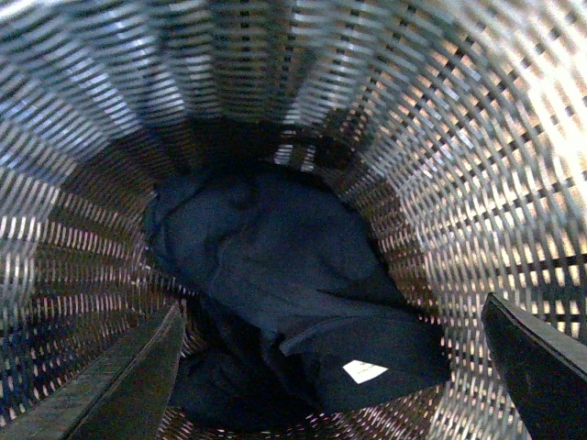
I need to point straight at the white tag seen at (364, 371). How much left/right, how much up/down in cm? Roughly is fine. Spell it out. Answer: right: six centimetres, then down: twenty-three centimetres
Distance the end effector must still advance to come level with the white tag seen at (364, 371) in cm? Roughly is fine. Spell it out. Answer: fifteen centimetres
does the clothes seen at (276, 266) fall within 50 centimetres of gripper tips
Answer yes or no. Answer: yes
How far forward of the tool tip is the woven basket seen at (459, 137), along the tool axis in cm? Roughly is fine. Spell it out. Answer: fifteen centimetres
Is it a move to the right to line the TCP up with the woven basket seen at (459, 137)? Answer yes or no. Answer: yes
